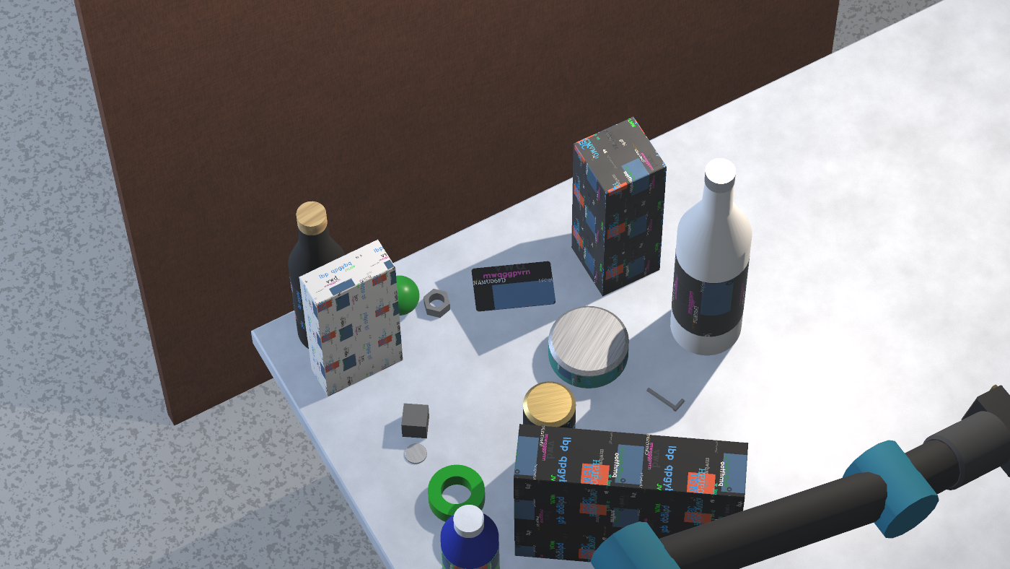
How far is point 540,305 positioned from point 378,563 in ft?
2.709

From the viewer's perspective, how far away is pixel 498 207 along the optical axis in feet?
13.120

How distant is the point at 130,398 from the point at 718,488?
136.4 centimetres

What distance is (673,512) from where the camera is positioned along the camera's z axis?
9.555ft

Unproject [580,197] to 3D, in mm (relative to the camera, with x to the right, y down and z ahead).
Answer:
(79, -91, 3106)

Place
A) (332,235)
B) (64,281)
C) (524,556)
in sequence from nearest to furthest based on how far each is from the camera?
(524,556)
(332,235)
(64,281)

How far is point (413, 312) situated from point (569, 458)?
0.358 meters

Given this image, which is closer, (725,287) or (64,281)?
(725,287)

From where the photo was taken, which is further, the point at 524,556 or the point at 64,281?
the point at 64,281

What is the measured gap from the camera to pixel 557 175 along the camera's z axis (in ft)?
13.163

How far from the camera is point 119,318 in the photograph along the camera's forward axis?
4.101 meters

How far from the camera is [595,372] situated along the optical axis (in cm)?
310.4

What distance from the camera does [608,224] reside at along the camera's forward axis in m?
3.067

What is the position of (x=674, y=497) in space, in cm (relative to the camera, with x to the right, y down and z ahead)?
(16.4, 20.6, 288.4)

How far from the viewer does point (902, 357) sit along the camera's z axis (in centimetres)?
314.8

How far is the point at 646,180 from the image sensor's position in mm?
3032

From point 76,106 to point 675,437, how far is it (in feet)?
5.375

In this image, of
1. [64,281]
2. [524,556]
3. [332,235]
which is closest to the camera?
[524,556]

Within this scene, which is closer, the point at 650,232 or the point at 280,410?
the point at 650,232

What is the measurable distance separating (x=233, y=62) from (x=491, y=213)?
26.48 inches

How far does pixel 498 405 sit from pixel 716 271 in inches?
11.33

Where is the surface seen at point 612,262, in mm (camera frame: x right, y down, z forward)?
(114, -23, 3138)

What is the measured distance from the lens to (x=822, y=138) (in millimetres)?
3291
